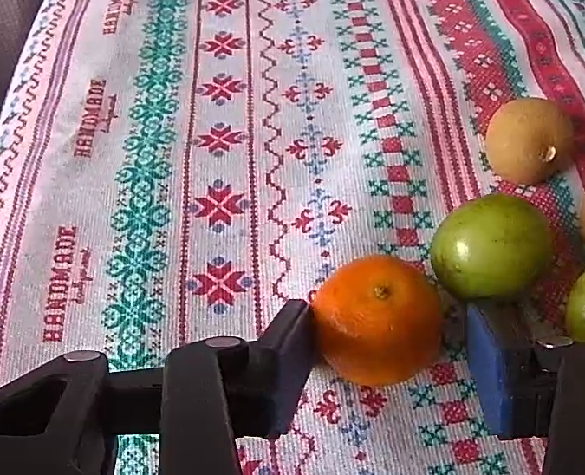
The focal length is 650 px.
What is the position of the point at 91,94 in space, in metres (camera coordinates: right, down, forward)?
(-0.081, -0.054, 0.243)

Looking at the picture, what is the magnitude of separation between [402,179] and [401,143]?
0.047ft

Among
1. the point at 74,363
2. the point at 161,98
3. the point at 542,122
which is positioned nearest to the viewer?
the point at 74,363

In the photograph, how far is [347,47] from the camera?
25.1 cm

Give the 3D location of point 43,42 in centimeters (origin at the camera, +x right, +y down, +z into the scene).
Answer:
(-11.6, -8.4, 27.0)

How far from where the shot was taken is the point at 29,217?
20.5 centimetres

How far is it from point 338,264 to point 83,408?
0.355 feet

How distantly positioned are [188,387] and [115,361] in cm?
9.0

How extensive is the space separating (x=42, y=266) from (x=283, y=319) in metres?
0.091

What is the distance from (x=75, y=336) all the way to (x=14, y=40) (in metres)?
0.365

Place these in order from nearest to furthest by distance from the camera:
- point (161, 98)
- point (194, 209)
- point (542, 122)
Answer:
point (542, 122) < point (194, 209) < point (161, 98)

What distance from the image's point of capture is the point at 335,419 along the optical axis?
0.161 meters

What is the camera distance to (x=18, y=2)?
17.22 inches

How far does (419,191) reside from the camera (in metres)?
0.202

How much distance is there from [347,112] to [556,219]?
0.272 ft

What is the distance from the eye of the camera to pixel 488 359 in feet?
0.378

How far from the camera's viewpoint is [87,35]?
10.48 inches

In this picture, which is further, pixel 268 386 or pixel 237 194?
pixel 237 194

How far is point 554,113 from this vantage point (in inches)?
7.41

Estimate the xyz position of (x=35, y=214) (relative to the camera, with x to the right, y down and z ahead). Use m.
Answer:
(-0.087, -0.006, 0.206)

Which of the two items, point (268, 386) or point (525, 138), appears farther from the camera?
point (525, 138)

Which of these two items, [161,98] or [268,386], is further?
[161,98]

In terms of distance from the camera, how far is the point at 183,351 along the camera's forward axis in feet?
0.340
